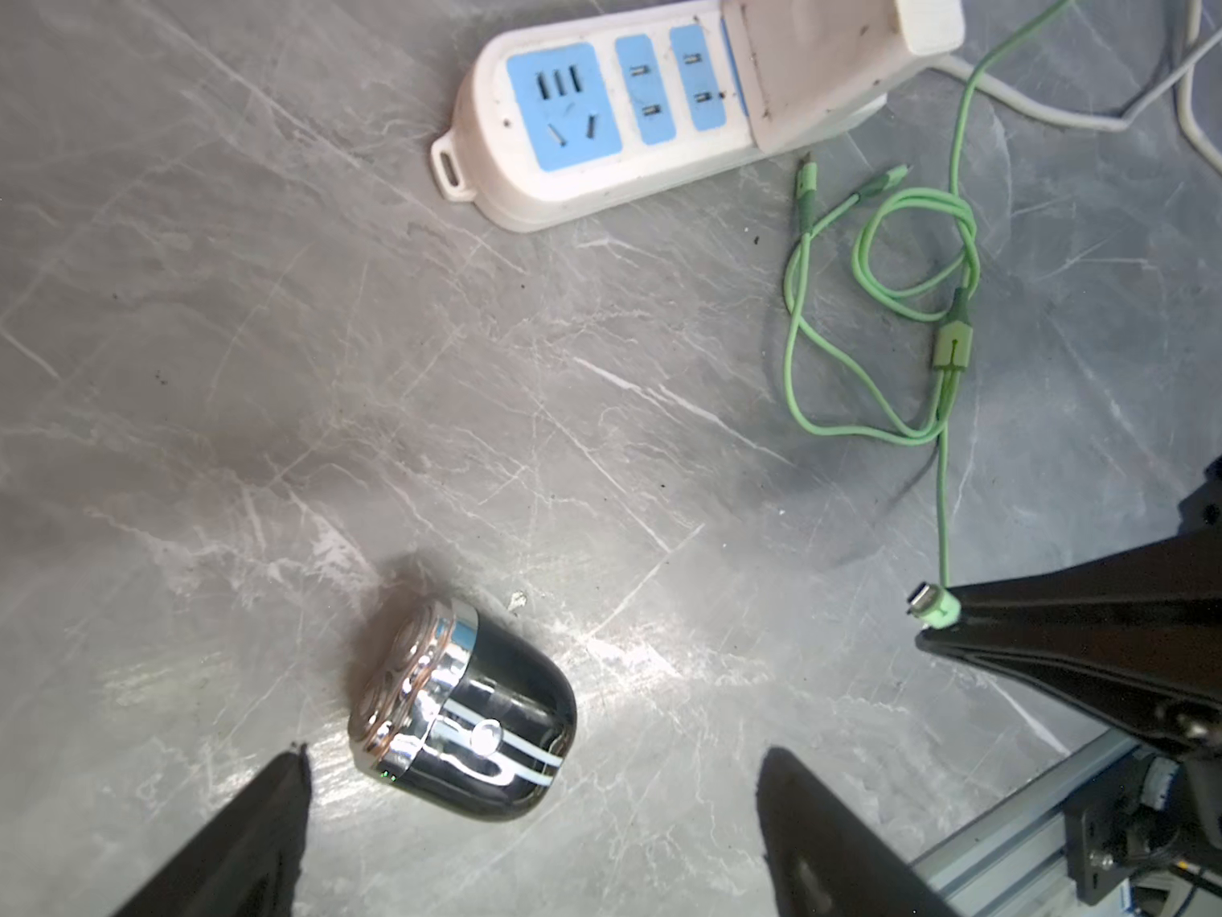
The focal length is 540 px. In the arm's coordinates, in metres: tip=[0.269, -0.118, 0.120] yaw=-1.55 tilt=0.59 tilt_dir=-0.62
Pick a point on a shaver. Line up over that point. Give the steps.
Shaver: at (465, 712)
Where the gripper would land: (446, 650)
Offset right in the picture ≈ 0.006 m
Offset up in the picture ≈ -0.018 m
Picture right, in the arm's axes = (cos(yaw), sin(yaw)) = (cos(-1.55), sin(-1.55)) = (0.021, -1.000)
Picture up, in the arm's axes = (-sin(yaw), cos(yaw)) = (1.000, 0.021)
Move = offset right × picture right + offset up × picture up = 0.006 × (0.021, -1.000) + (-0.018) × (1.000, 0.021) = (-0.018, -0.006) m
Target = tip + move = (0.269, -0.118) + (-0.018, -0.006) = (0.251, -0.124) m
Distance to move = √((-0.018)² + (-0.006)²) = 0.019 m
Lined up to begin with (within 0.02 m)? 0.019 < 0.02, so yes
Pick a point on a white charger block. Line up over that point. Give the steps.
White charger block: at (598, 112)
Where the gripper would land: (446, 650)
Offset right in the picture ≈ 0.052 m
Offset up in the picture ≈ 0.164 m
Picture right, in the arm's axes = (cos(yaw), sin(yaw)) = (cos(-1.55), sin(-1.55)) = (0.021, -1.000)
Picture up, in the arm's axes = (-sin(yaw), cos(yaw)) = (1.000, 0.021)
Move = offset right × picture right + offset up × picture up = 0.052 × (0.021, -1.000) + 0.164 × (1.000, 0.021) = (0.165, -0.049) m
Target = tip + move = (0.269, -0.118) + (0.165, -0.049) = (0.434, -0.167) m
Distance to move = √(0.165² + (-0.049)²) = 0.172 m
Lined up to begin with (within 0.02 m)? 0.172 ≥ 0.02, so no
